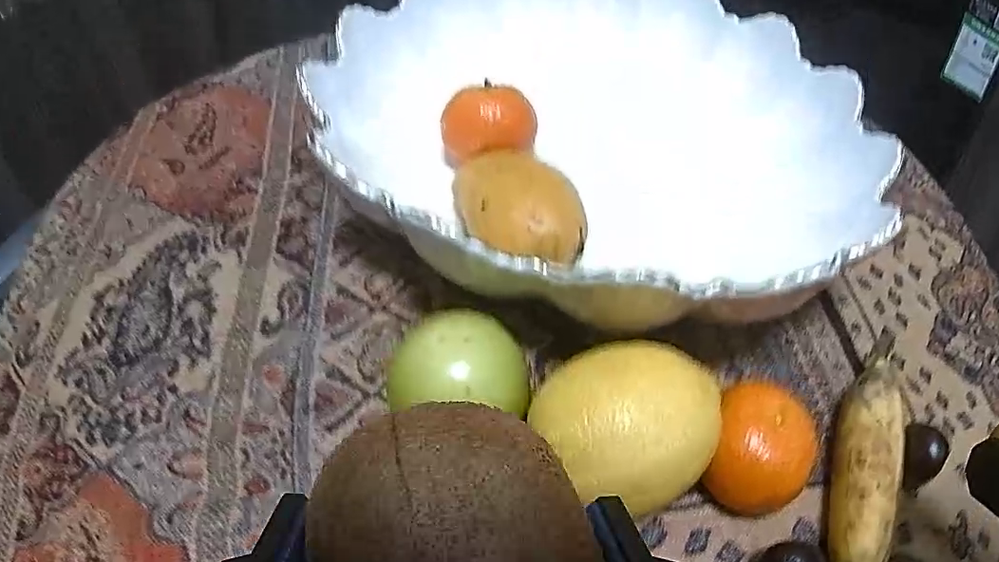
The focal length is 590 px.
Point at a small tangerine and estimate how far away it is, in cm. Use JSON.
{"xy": [487, 121], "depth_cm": 25.5}
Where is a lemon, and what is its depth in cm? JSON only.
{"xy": [629, 421], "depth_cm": 15.8}
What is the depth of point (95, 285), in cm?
25.6
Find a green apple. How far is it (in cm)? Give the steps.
Location: (451, 360)
Endpoints: (391, 357), (528, 366)
Apparent size = √((528 − 391)² + (366 − 357)²) = 137 px
Physical size ≈ 4.5 cm
Depth = focal length × physical size / apparent size = 590 × 4.5 / 137 = 19.4 cm
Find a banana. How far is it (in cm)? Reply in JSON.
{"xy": [865, 488], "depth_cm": 16.4}
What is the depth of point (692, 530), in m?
0.185
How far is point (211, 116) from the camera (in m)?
0.339
